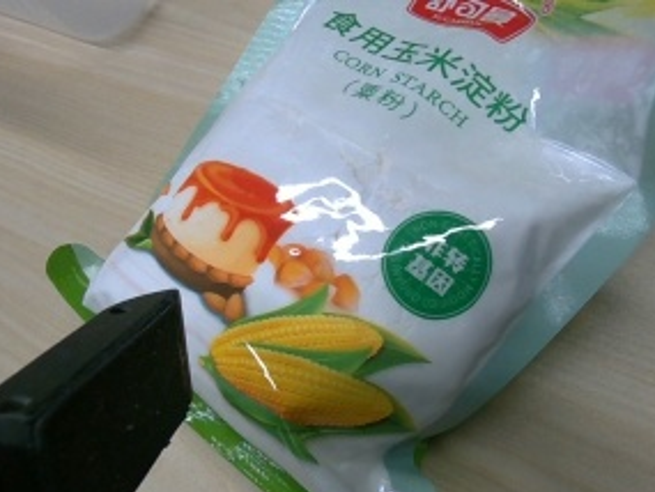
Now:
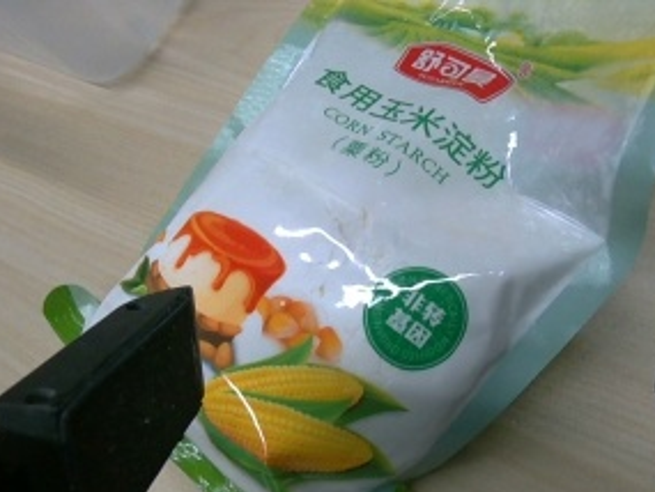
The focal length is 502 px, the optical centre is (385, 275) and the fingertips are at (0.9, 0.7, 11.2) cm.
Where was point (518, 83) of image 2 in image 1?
[540, 20]
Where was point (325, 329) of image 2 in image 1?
[341, 277]
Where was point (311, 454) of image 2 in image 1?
[329, 407]
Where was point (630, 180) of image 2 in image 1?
out of view
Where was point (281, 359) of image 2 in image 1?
[296, 309]
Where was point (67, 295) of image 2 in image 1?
[71, 254]
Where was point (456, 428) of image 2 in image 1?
[479, 382]
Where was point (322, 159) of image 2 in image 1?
[334, 103]
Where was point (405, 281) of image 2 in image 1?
[425, 226]
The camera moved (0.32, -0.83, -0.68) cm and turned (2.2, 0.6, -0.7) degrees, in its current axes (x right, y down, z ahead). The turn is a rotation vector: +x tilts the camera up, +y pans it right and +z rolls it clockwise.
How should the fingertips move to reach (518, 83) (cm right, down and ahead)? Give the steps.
Match in image 1: (540, 20)
Lens distortion: small
With the camera's turn undone = (540, 20) rotated by (-2.2, -0.6, 0.7) degrees = (534, 46)
Parallax in y = 46 - 83 = -37 px
Pixels from centre = 46 - 275 = -229 px
Depth = (focal length * move down - pixels from centre * move ahead) / parallax = (502 * (-0.83) - (-229) * (-0.68)) / (-37) = (-416.66 - 155.72) / (-37) = -572.38 / (-37) = 15.5 cm
Right of the camera = (x - centre x) * depth / focal length = (518 - 385) * 15.5 / 502 = 4.1 cm
Down from the camera = (y - centre y) * depth / focal length = (83 - 275) * 15.5 / 502 = -5.9 cm
Offset = (right, down, depth) - fingertips = (4.1, -5.9, 15.5) - (0.9, 0.7, 11.2) = (3.2, -6.6, 4.3) cm
Is that point where the fingertips would close? no
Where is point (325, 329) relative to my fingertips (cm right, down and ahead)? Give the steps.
Match in image 1: (341, 277)
Lens distortion: small
With the camera's turn undone = (341, 277) rotated by (-2.2, -0.6, 0.7) degrees = (336, 296)
Parallax in y = 296 - 329 = -33 px
Pixels from centre = 296 - 275 = 21 px
Depth = (focal length * move down - pixels from centre * move ahead) / parallax = (502 * (-0.83) - 21 * (-0.68)) / (-33) = (-416.66 - (-14.28)) / (-33) = -402.38 / (-33) = 12.2 cm
Right of the camera = (x - centre x) * depth / focal length = (325 - 385) * 12.2 / 502 = -1.5 cm
Down from the camera = (y - centre y) * depth / focal length = (329 - 275) * 12.2 / 502 = 1.3 cm
Offset = (right, down, depth) - fingertips = (-1.5, 1.3, 12.2) - (0.9, 0.7, 11.2) = (-2.4, 0.6, 1.0) cm
Is that point where the fingertips would close? maybe
